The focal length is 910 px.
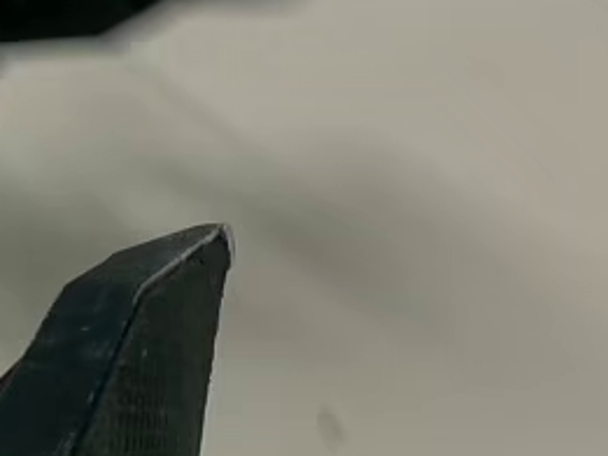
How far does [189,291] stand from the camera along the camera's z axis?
9.2 cm

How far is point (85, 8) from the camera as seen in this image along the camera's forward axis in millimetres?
211

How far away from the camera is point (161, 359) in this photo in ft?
0.269

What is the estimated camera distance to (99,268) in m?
0.087
